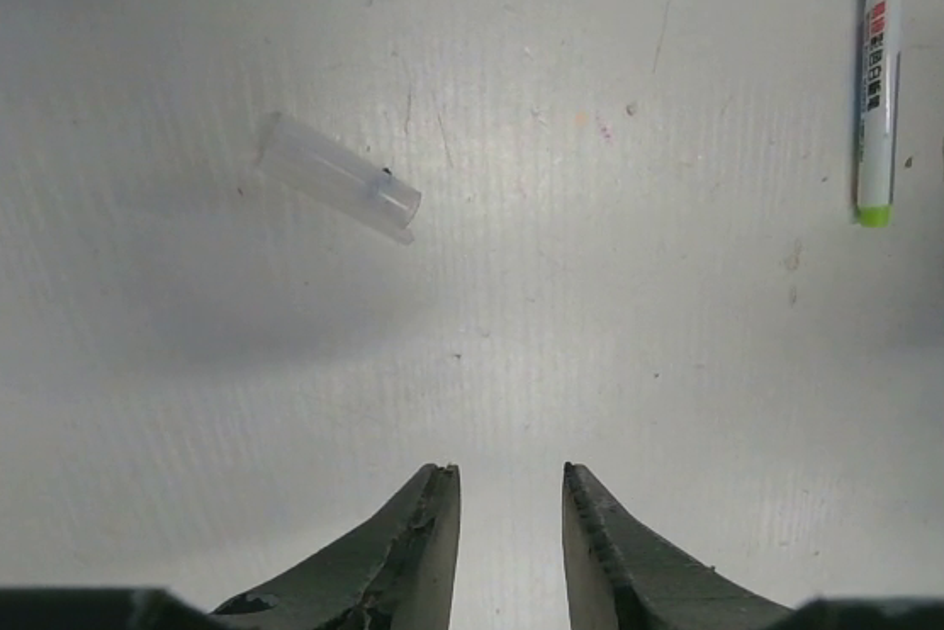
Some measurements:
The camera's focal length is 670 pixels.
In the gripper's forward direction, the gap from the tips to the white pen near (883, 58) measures 5.2 in.
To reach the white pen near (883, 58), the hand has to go right.
